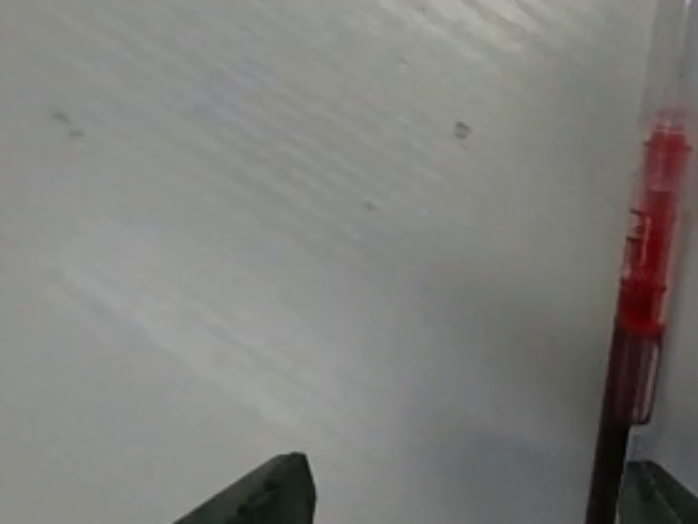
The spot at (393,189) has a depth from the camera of 0.183 meters.
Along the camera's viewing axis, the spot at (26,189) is 0.201 meters out.
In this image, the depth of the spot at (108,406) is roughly 0.206 meters.
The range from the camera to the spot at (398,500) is 0.194 meters.
